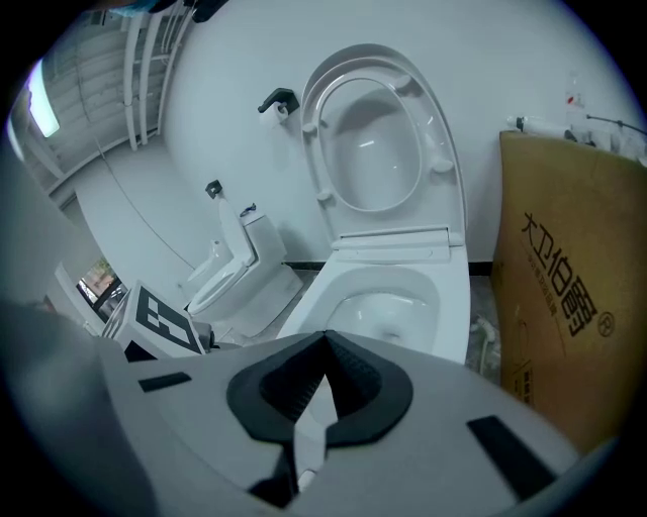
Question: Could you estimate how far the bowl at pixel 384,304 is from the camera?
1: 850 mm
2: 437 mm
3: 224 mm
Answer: 2: 437 mm

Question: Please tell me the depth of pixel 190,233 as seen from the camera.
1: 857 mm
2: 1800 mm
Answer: 2: 1800 mm

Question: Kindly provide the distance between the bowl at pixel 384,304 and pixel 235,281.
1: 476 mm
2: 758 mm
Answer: 2: 758 mm

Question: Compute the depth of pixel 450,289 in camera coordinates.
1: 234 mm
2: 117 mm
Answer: 1: 234 mm

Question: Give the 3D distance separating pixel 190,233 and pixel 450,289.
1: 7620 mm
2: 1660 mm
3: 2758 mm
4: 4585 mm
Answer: 3: 2758 mm

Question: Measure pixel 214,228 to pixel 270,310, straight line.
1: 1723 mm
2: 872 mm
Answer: 1: 1723 mm

